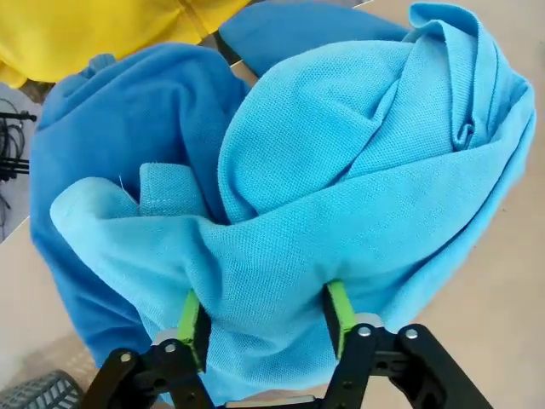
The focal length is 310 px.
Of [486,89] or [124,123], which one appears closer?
[486,89]

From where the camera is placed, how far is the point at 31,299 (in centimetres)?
22.4

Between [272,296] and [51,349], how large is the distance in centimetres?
26.8

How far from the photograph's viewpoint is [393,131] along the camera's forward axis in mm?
117

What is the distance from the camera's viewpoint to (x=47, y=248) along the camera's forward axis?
168mm

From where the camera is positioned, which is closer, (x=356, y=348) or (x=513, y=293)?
(x=356, y=348)

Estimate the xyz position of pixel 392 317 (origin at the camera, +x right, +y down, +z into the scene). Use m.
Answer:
(0.059, 0.054, 0.137)

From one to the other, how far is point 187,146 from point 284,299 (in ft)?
0.31

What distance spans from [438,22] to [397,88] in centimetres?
4.8

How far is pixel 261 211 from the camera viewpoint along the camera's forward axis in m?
0.12

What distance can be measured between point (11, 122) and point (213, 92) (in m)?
1.63

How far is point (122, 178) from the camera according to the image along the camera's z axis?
0.554 feet

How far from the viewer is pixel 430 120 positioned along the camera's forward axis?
0.380 feet

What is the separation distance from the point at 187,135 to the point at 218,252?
0.242ft

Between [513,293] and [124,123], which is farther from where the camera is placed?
[513,293]

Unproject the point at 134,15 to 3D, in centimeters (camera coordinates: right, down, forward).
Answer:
(-12.7, -17.7, 22.5)

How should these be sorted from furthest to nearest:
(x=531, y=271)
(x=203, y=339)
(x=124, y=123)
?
(x=531, y=271) → (x=124, y=123) → (x=203, y=339)

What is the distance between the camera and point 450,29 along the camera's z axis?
11.6 centimetres

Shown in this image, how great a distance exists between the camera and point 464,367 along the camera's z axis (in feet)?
0.73

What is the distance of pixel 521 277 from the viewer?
21.5 centimetres

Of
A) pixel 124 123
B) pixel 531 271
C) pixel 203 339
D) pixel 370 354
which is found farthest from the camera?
pixel 531 271

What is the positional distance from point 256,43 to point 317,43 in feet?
0.14

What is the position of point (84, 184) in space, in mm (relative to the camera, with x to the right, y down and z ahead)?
(-100, -12, 144)
